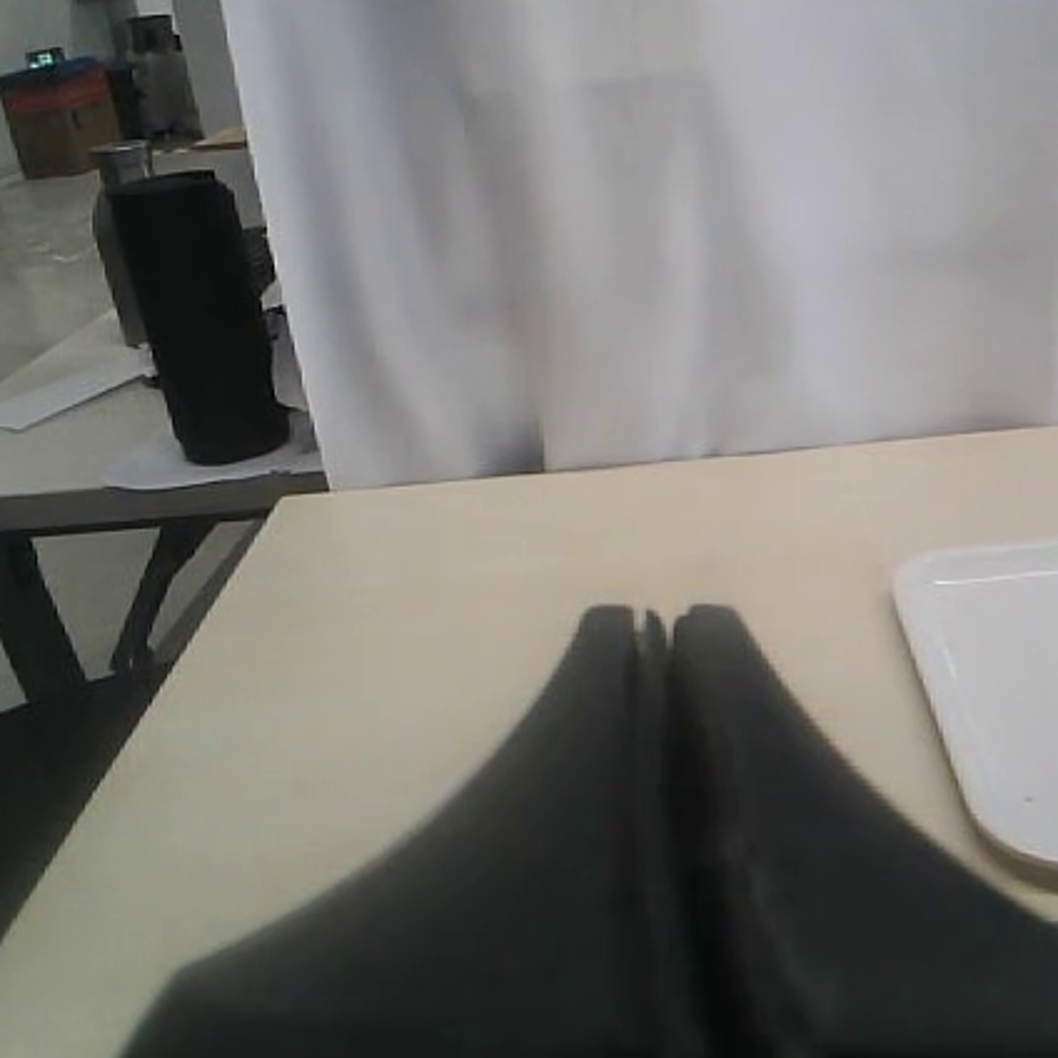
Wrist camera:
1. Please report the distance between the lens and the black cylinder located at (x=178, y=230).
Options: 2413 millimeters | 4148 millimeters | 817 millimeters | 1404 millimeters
817 millimeters
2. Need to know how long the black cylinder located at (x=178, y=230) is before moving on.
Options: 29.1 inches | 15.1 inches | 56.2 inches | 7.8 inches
7.8 inches
